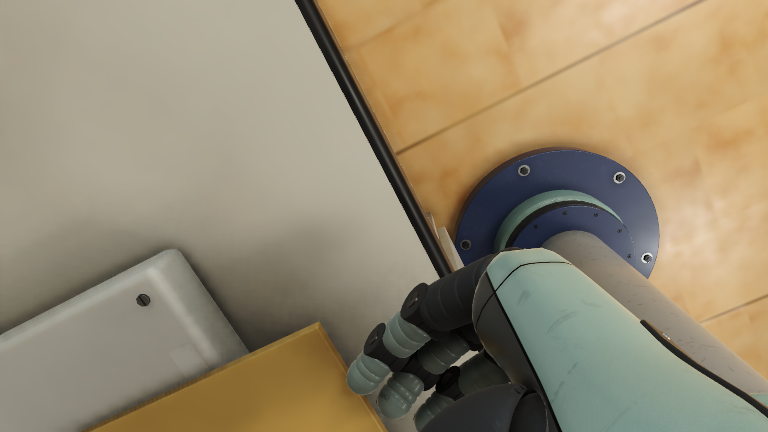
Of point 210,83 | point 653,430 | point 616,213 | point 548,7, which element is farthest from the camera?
point 616,213

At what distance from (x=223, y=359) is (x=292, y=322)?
39 mm

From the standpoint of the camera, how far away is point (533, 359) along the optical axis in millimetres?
98

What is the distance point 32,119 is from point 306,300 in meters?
0.152

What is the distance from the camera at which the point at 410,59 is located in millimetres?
1047

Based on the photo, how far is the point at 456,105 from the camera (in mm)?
1076

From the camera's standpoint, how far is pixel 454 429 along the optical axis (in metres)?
0.097

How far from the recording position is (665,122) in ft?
3.553

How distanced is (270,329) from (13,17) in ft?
0.599

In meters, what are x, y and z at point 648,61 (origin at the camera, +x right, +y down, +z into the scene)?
(0.575, -0.336, 1.043)

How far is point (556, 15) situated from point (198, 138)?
993mm

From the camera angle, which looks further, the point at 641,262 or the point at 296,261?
the point at 641,262

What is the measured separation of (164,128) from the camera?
221 millimetres

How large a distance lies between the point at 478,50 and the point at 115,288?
3.181 feet

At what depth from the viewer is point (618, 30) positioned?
40.34 inches

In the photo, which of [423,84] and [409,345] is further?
[423,84]

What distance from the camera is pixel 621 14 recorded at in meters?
1.015

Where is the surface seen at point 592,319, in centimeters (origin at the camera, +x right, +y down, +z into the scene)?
(4.3, 2.1, 9.9)

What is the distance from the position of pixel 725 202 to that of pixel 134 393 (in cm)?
130.6

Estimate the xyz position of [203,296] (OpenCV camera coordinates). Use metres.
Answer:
(-0.089, 0.040, 0.237)

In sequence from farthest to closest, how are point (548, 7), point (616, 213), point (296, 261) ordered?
point (616, 213) → point (548, 7) → point (296, 261)

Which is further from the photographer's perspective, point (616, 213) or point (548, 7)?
point (616, 213)

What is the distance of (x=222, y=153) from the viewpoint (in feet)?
0.736
